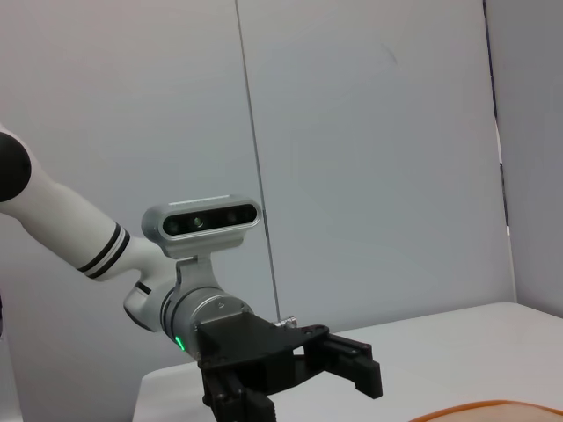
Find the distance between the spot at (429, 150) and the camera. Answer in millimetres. About 908 millimetres from the camera.
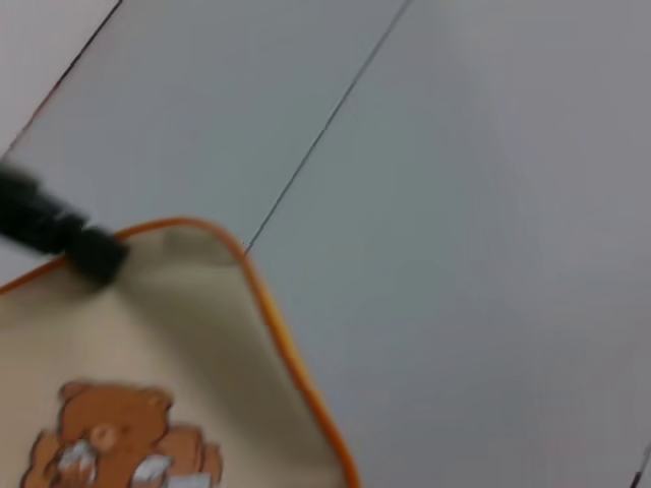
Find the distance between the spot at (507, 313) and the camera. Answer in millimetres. About 545 millimetres from the camera.
